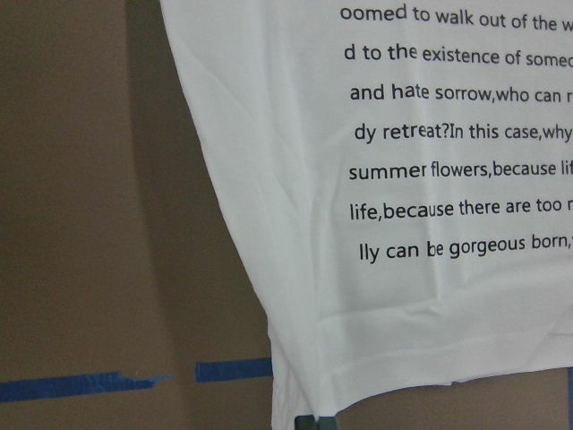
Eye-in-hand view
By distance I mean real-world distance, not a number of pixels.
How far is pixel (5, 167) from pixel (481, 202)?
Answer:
25.2 centimeters
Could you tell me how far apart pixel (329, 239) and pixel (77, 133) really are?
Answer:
13.9 centimeters
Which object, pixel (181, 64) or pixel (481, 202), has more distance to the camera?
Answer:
pixel (481, 202)
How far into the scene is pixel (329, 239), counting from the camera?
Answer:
22.2 centimeters
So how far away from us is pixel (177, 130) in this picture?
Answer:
21.6 centimeters
